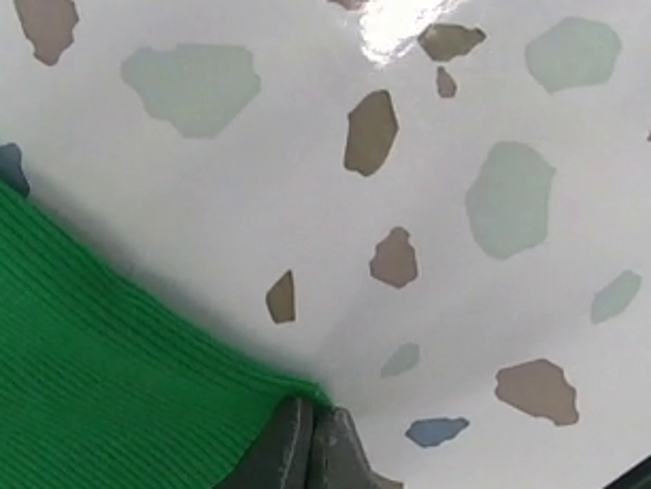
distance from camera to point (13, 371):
0.144 m
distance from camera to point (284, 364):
0.150 m
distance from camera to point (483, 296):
0.149 m
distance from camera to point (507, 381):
0.157 m
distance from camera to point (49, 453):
0.152 m
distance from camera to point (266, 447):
0.116 m
